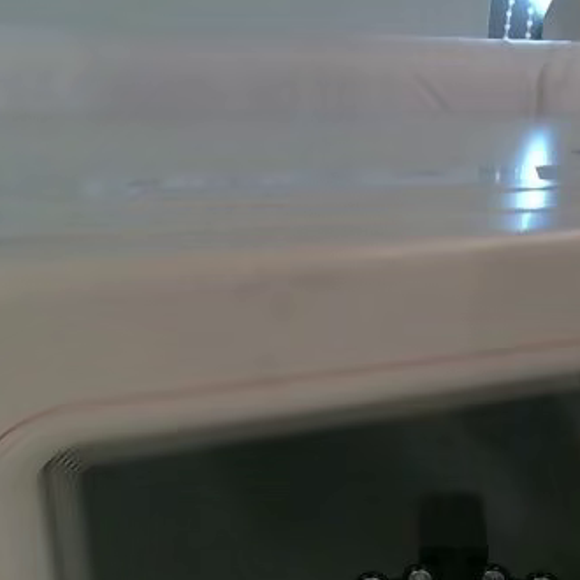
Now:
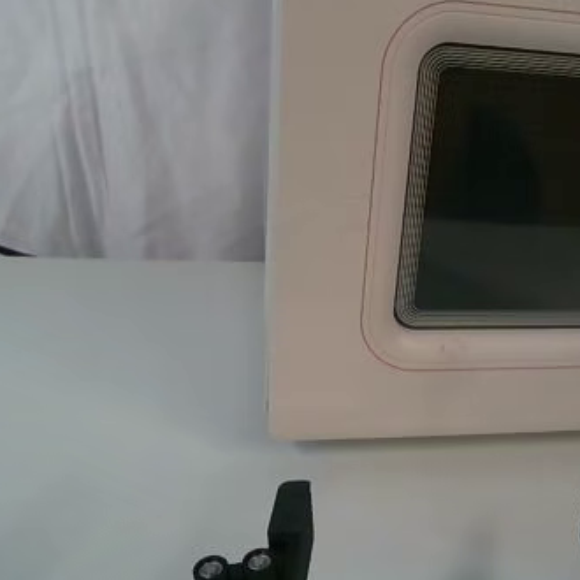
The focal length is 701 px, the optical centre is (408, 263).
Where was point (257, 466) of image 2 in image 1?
out of view
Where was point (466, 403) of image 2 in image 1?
out of view
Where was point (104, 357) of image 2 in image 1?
out of view
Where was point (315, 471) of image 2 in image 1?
out of view
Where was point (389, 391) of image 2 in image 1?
out of view
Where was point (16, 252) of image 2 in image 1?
out of view
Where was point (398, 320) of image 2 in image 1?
out of view
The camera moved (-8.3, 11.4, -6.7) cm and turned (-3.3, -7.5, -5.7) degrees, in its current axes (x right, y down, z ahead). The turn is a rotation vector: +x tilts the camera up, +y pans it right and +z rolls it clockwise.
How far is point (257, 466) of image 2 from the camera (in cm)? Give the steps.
Same point in image 1: out of view, so can't triangulate
Depth by eye: about 32.7 cm
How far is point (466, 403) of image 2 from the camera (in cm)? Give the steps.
Same point in image 1: out of view, so can't triangulate
Depth by eye: about 33.7 cm
